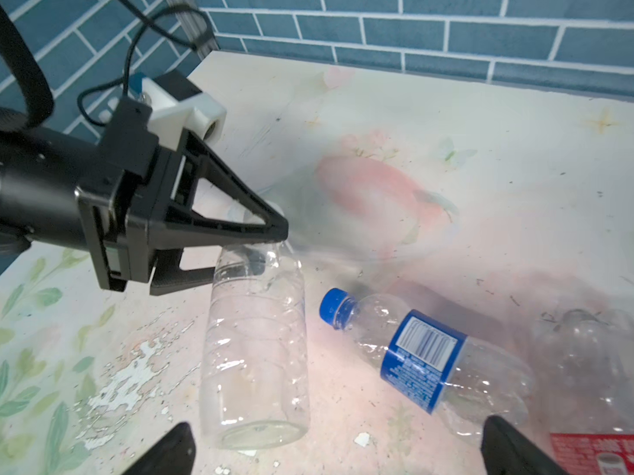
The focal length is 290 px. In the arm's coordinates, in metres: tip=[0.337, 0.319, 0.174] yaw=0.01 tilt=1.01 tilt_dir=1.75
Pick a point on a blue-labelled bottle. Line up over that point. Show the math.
Blue-labelled bottle: at (421, 355)
Where the gripper would land: (384, 441)
Gap right in the image ≈ 0.034 m
Gap up in the image ≈ 0.046 m
Image right, in the arm's axes = (cos(yaw), sin(yaw)) = (cos(0.01), sin(0.01)) = (1.000, 0.010)
Image up, in the arm's axes = (-sin(yaw), cos(yaw)) = (-0.010, 1.000)
Move = gap right * image right + gap up * image up = 0.034 * (1.000, 0.010) + 0.046 * (-0.010, 1.000) = (0.034, 0.046) m
New position = tip + move = (0.337, 0.319) + (0.034, 0.046) = (0.371, 0.365) m
Distance to move = sqrt(0.034^2 + 0.046^2) = 0.057 m
Lined up before the move (within 0.02 m)? 0.057 >= 0.02, so no
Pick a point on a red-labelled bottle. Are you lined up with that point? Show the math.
Red-labelled bottle: at (632, 472)
Where the gripper would land: (384, 441)
Gap right in the image ≈ 0.127 m
Gap up in the image ≈ -0.015 m
Image right, in the arm's axes = (cos(yaw), sin(yaw)) = (cos(0.01), sin(0.01)) = (1.000, 0.010)
Image up, in the arm's axes = (-sin(yaw), cos(yaw)) = (-0.010, 1.000)
Move = gap right * image right + gap up * image up = 0.127 * (1.000, 0.010) + (-0.015) * (-0.010, 1.000) = (0.127, -0.014) m
New position = tip + move = (0.337, 0.319) + (0.127, -0.014) = (0.464, 0.305) m
Distance to move = sqrt(0.127^2 + (-0.014)^2) = 0.128 m
Lined up (within 0.02 m)? 0.128 >= 0.02, so no
